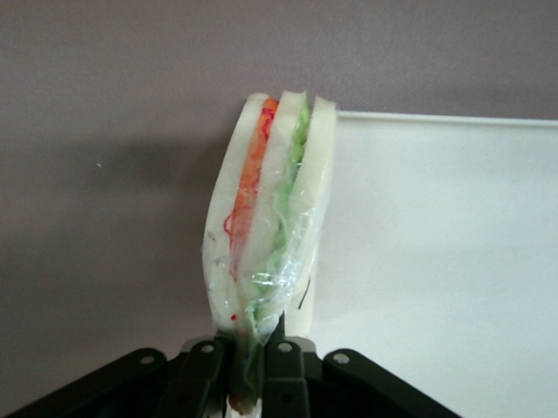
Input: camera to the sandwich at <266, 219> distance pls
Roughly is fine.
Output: Around 0.14m.
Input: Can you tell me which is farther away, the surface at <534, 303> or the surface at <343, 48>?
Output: I'd go with the surface at <534, 303>.
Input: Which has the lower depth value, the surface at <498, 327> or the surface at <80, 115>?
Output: The surface at <80, 115> is in front.
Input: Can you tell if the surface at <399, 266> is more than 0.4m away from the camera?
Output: no
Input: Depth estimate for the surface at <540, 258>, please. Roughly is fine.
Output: The camera is 0.24m from the surface at <540, 258>.
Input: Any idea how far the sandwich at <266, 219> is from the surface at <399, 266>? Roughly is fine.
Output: Approximately 0.14m.
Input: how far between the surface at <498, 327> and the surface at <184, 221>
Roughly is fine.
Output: About 0.25m.
